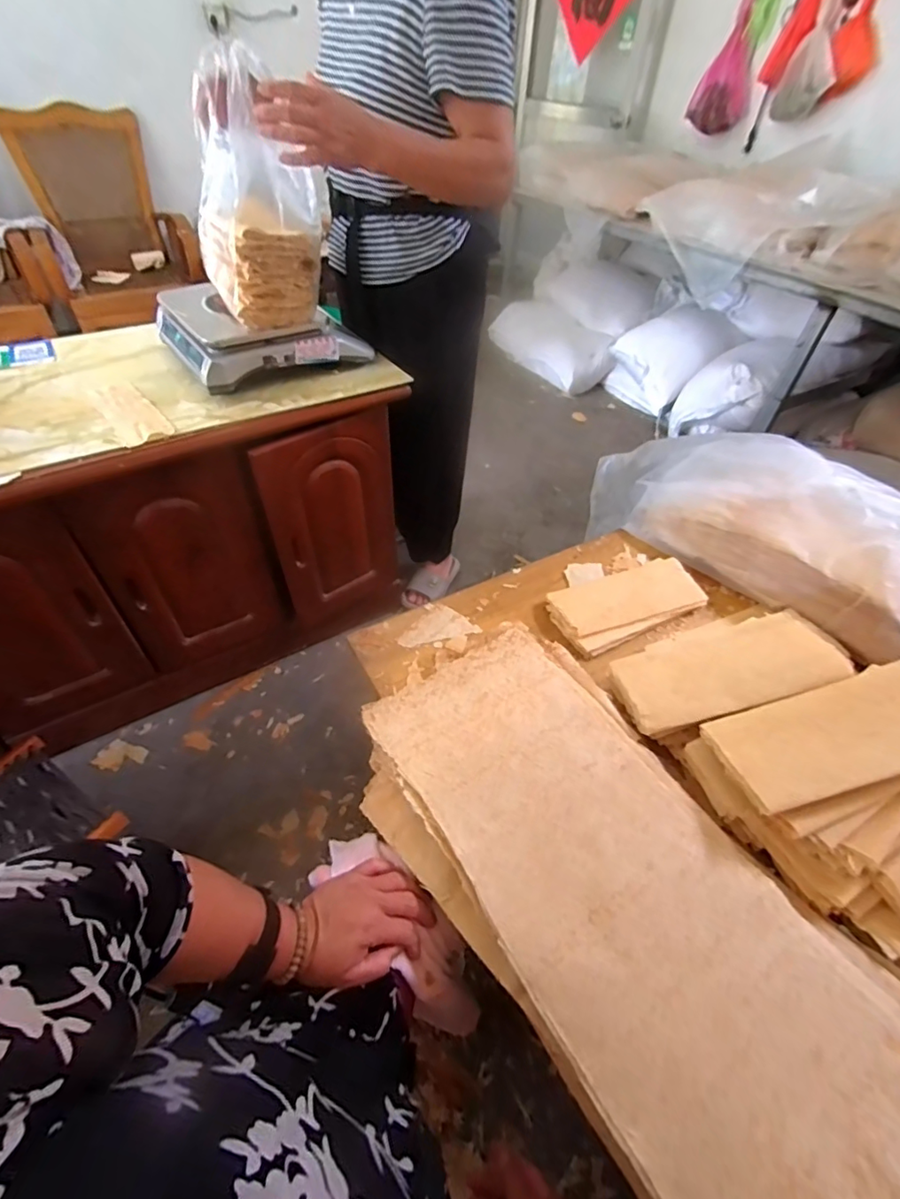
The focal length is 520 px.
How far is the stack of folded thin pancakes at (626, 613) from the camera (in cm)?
89.8
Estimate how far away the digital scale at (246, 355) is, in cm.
106.6
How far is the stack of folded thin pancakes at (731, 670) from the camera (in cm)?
71.8
